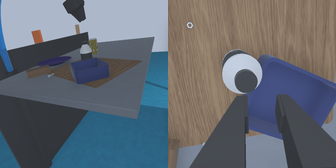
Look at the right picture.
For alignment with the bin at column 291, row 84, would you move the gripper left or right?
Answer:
right
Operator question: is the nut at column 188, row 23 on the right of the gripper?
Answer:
No.
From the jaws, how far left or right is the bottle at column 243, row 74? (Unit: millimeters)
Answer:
13 to the left
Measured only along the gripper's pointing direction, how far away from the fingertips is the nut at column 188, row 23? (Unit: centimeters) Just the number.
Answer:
23.3
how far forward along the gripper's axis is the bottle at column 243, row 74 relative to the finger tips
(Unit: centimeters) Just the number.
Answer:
9.0
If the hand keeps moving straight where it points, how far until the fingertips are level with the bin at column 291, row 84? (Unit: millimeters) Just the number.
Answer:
209
